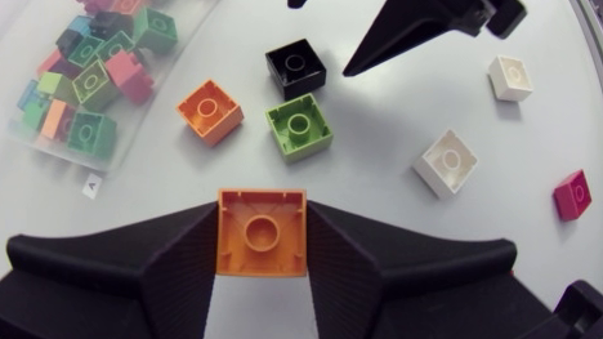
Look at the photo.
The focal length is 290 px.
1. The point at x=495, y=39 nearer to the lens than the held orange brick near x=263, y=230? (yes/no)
no
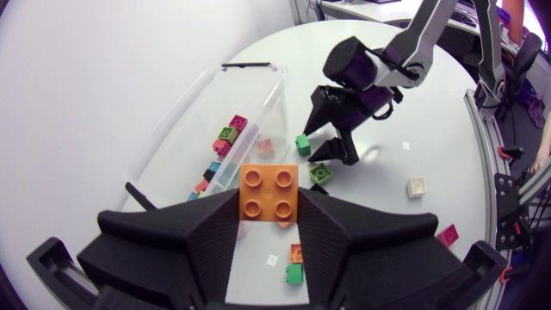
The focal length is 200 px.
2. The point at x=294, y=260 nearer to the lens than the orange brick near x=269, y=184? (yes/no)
no
